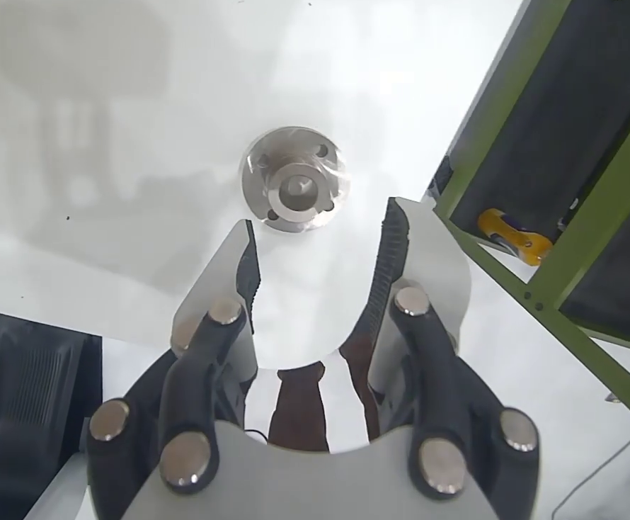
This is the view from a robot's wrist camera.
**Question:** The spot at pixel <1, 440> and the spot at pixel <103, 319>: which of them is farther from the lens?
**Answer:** the spot at pixel <1, 440>

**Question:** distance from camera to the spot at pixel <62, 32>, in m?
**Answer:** 0.134m

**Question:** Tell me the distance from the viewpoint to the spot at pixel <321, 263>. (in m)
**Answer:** 0.207m

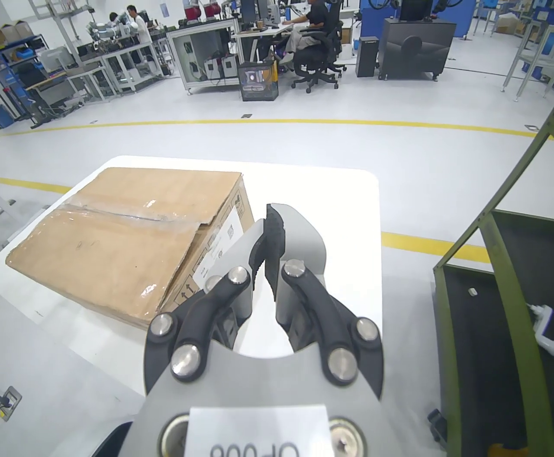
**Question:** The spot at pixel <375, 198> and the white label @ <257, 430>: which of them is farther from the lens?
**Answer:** the spot at pixel <375, 198>

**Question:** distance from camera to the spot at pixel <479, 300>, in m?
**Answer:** 0.722m

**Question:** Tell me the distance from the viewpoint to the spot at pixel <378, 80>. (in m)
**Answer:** 2.824m

